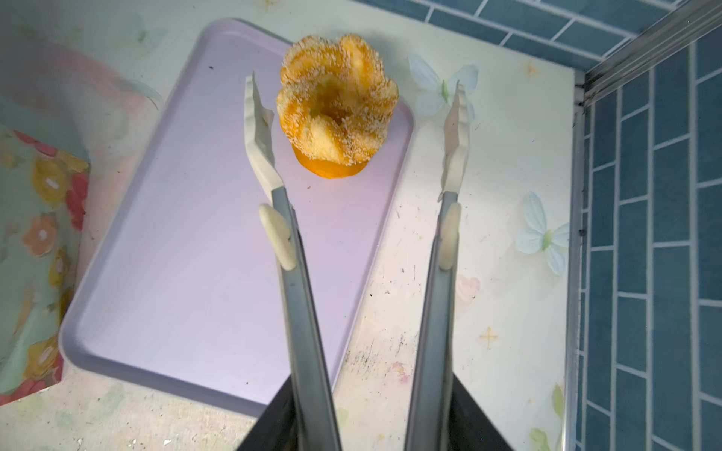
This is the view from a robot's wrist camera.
how far away is pixel (433, 269) from the camera in this shot
Round it. Tell me briefly.
Answer: About 8 cm from the camera.
What's the straight distance from pixel (433, 269) over to pixel (140, 209)? Round it. Tell me briefly.
Answer: About 33 cm apart.
Distance of pixel (631, 265) from camera < 18 cm? True or false?
Answer: False
i need the depth for pixel (606, 214)
Round it. Tell me briefly.
Answer: Roughly 39 cm.
Going by depth from the camera, is pixel (93, 335) the nearer one relative to pixel (641, 377)? True or false?
Answer: True
Along the viewing direction, how far away is pixel (140, 209)? Round it. Answer in a sentence.
Answer: It's roughly 27 cm from the lens.
